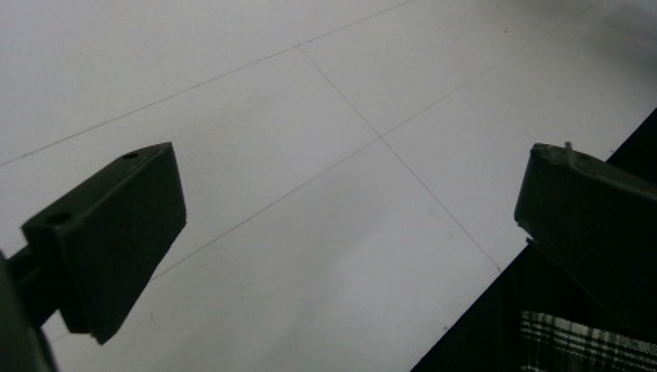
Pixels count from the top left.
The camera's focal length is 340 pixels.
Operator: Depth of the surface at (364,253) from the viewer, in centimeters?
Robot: That's 18.4 cm.
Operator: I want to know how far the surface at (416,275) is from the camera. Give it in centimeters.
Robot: About 18.4 cm from the camera.
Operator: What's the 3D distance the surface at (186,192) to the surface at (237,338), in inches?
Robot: Roughly 3.1 in.
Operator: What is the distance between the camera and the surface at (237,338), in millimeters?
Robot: Depth: 154 mm.
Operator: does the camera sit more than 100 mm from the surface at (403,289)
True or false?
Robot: true
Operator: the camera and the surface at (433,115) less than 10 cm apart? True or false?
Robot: false
